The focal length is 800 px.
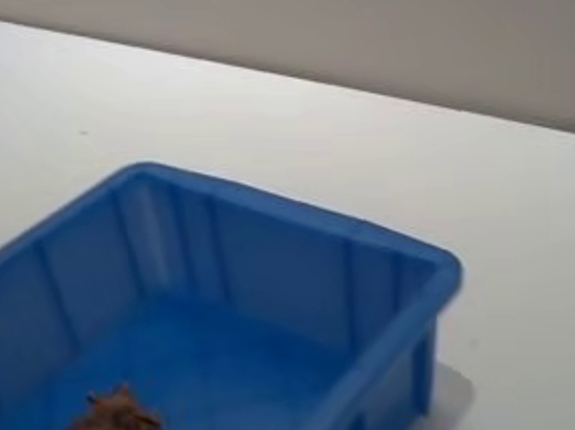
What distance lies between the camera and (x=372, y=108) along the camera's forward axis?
585 mm

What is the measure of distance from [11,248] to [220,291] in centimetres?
10.3

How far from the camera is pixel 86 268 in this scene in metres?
0.379

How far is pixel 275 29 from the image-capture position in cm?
63.8

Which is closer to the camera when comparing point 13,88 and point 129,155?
point 129,155

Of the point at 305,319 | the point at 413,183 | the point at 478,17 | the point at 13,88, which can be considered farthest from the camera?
the point at 13,88

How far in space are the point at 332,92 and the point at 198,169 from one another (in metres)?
0.137

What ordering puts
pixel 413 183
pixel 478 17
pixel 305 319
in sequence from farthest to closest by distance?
pixel 478 17 > pixel 413 183 > pixel 305 319

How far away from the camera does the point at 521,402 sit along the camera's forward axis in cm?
34.1

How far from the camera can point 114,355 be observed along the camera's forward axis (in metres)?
0.384

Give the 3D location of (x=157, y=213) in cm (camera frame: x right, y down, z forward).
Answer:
(-6.4, 0.0, 39.9)

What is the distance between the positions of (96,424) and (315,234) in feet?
0.390

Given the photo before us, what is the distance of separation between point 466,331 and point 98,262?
0.588 feet

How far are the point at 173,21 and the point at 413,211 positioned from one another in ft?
1.051

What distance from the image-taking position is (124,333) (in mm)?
397

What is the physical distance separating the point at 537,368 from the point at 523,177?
0.165 meters

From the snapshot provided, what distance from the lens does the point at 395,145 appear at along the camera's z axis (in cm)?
53.7

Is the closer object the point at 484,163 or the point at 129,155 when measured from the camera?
the point at 484,163

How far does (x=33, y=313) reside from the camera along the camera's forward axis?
0.359m

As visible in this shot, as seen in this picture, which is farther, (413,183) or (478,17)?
(478,17)

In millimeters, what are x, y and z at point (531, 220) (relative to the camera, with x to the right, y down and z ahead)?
(139, 3, 452)

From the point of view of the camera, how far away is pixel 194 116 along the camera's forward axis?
59.5 centimetres

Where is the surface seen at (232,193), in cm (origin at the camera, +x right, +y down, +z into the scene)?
(-2.5, -0.9, 36.9)
